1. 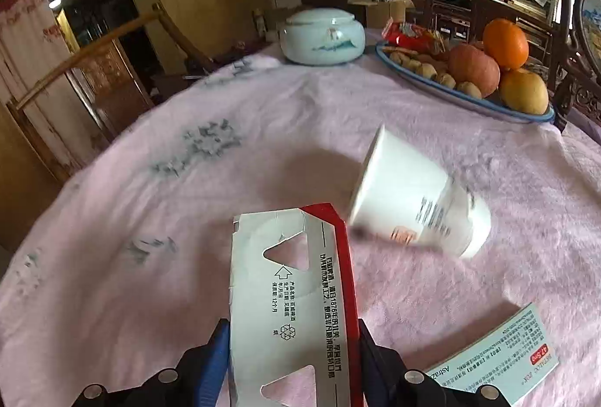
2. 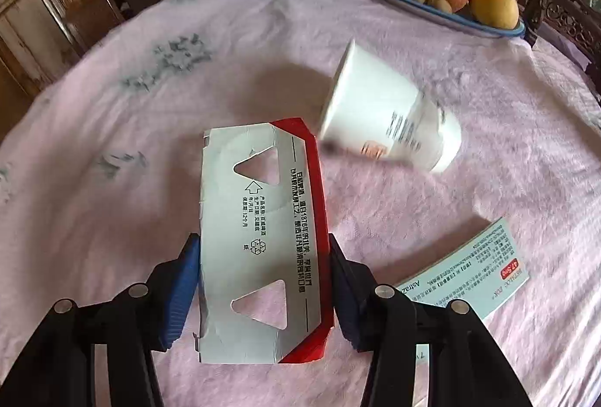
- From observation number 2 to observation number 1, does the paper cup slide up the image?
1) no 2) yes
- 1
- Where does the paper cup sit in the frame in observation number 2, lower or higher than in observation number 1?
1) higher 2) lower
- 1
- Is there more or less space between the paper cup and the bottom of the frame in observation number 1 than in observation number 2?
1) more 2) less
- 2
